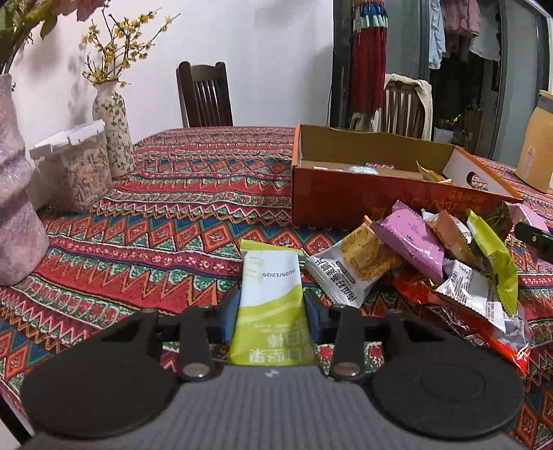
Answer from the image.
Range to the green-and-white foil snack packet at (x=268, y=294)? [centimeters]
I'd estimate 13.9 centimeters.

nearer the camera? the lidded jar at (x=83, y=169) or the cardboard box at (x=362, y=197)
The cardboard box is the nearer one.

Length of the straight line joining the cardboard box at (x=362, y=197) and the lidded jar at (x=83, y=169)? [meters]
About 0.396 meters apart.

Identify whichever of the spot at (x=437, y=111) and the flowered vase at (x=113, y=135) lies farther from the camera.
I think the spot at (x=437, y=111).

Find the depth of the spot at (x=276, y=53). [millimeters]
Around 1602 millimeters.

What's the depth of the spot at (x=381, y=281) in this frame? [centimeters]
The spot at (x=381, y=281) sits about 22.1 centimeters away.

